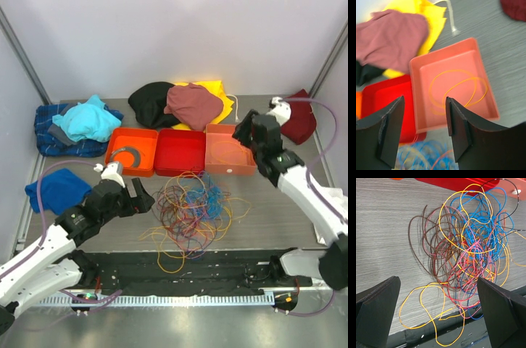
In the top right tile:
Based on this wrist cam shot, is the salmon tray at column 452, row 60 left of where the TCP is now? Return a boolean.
false
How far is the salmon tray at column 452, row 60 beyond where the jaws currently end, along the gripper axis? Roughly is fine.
roughly 0.23 m
